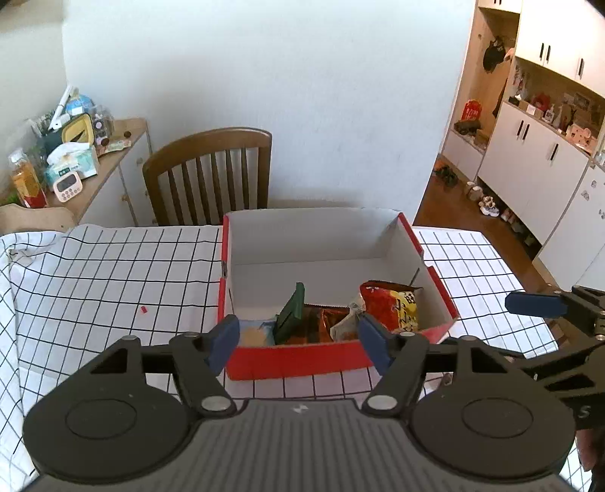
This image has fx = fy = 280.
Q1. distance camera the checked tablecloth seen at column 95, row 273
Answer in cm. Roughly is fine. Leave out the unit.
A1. 42

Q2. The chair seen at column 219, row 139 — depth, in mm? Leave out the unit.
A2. 841

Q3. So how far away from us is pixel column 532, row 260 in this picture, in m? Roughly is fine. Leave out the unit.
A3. 1.69

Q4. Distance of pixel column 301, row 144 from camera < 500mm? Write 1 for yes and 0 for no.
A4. 0

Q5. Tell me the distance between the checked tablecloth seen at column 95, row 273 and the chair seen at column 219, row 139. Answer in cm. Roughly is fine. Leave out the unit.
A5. 60

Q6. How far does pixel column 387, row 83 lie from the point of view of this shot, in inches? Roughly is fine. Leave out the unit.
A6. 37

